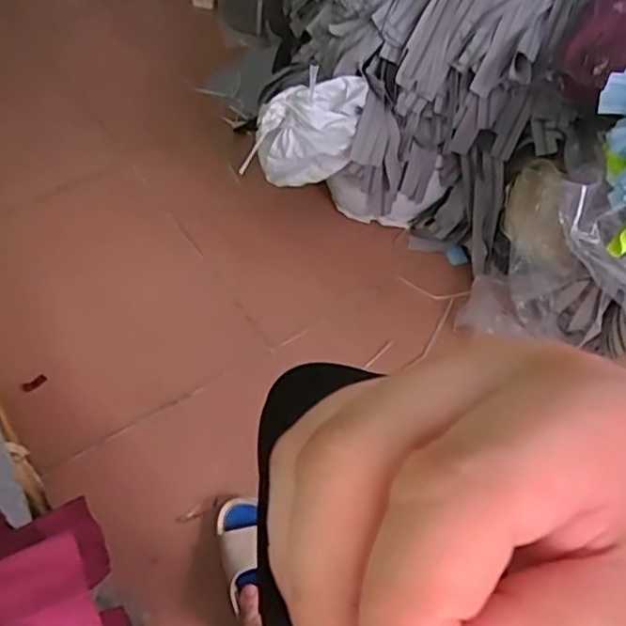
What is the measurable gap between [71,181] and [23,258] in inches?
8.10

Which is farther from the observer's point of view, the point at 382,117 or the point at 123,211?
the point at 123,211

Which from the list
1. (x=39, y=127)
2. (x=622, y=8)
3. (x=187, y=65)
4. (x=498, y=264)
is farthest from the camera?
(x=187, y=65)

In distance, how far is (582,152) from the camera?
110.5cm

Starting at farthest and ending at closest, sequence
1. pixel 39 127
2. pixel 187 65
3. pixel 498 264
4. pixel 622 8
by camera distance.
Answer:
pixel 187 65, pixel 39 127, pixel 498 264, pixel 622 8

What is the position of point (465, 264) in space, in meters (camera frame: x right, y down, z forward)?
(0.301, -0.095, 1.269)

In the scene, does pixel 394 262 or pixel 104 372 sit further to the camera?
pixel 394 262

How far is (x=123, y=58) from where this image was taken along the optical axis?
4.836ft

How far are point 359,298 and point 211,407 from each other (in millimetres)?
341

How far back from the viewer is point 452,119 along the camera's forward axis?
1.142 metres

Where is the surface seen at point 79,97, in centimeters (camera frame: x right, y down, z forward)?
(-51.6, -47.6, 142.1)

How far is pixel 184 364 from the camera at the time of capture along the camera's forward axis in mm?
1132

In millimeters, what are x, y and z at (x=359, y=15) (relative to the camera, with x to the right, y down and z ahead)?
(80, -513, 1110)

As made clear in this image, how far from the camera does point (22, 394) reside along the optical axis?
1067 mm

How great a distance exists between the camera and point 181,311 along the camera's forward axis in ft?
3.910

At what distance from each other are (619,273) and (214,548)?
0.688 metres

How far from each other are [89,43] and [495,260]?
104.8 cm

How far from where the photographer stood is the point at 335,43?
3.633ft

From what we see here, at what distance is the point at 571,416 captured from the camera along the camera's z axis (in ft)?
0.405

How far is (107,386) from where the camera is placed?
1.107 meters

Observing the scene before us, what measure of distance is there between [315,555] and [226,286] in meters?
1.105

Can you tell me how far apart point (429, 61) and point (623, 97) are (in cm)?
37.0
